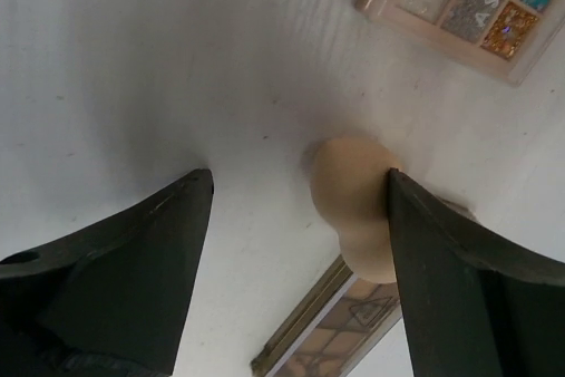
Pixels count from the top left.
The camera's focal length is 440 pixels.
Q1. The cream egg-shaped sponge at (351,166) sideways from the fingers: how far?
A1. right 19 millimetres

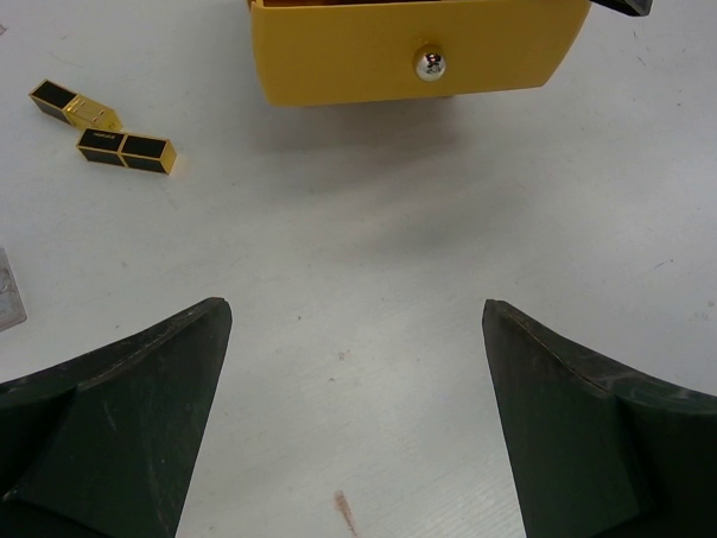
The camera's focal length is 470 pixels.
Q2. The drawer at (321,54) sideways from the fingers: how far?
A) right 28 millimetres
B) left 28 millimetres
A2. B)

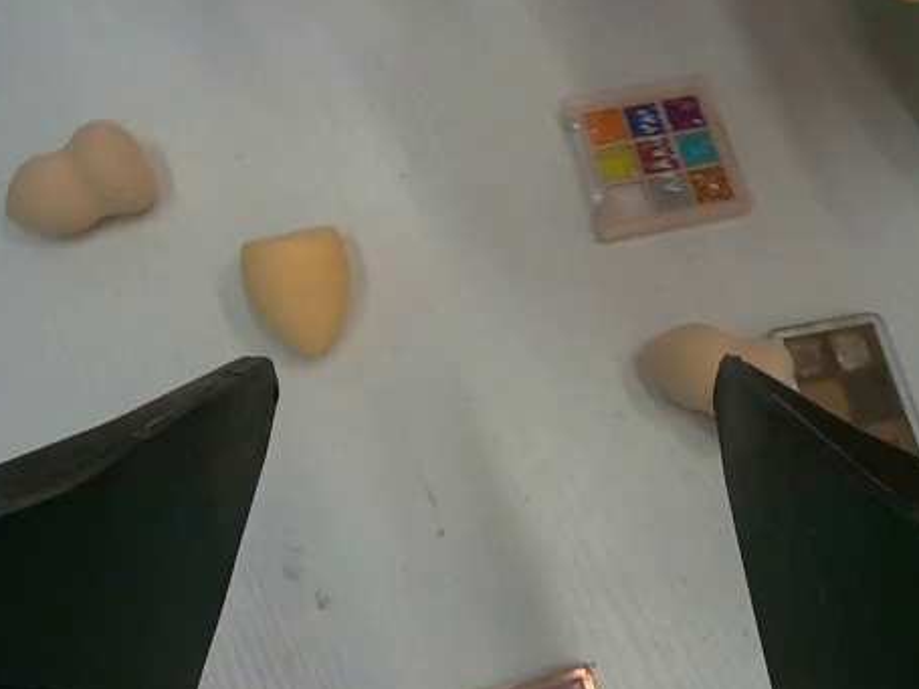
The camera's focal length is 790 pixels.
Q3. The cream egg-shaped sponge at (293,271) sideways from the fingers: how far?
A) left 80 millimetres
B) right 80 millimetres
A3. A)

